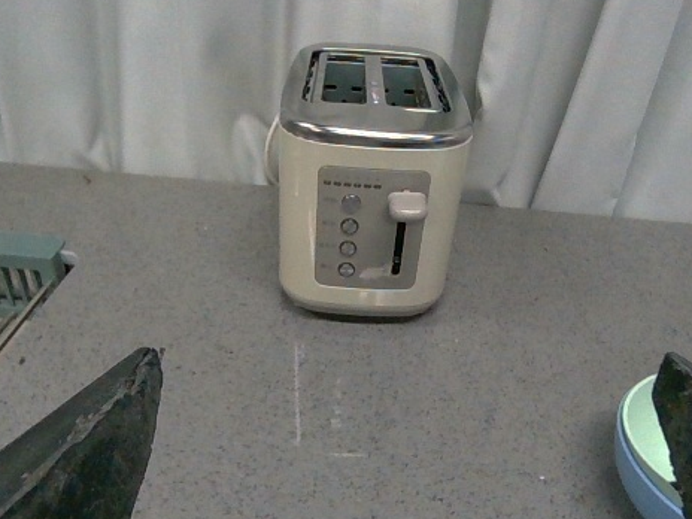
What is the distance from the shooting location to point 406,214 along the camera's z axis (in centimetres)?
43.5

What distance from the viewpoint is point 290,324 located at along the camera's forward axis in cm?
52.3

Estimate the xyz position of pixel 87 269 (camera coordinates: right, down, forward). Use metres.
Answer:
(-0.254, 0.009, 0.583)

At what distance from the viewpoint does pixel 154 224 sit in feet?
2.160

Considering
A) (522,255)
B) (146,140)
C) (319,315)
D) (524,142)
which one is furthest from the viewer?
(146,140)

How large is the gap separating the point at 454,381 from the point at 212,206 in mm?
365

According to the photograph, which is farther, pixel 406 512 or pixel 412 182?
pixel 412 182

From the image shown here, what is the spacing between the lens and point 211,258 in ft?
1.983

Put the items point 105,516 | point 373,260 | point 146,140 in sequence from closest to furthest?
point 105,516, point 373,260, point 146,140

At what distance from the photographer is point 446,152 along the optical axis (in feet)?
1.435

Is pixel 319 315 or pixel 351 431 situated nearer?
pixel 351 431

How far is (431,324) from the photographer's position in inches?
21.08

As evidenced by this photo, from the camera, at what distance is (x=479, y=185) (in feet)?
2.337

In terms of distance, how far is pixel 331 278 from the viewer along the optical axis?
49.5cm

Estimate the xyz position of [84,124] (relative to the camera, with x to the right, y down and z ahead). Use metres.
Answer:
(-0.324, -0.167, 0.735)

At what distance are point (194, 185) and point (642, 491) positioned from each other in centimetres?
58.3

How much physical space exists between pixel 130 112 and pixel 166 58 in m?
0.084

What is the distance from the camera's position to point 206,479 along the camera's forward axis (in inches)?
15.20

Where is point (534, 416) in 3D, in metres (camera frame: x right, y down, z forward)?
(0.143, 0.119, 0.449)

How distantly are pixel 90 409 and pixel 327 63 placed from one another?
53.6 centimetres

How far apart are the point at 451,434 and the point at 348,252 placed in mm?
159

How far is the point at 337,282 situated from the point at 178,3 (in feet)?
1.213

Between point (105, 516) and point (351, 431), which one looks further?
point (351, 431)
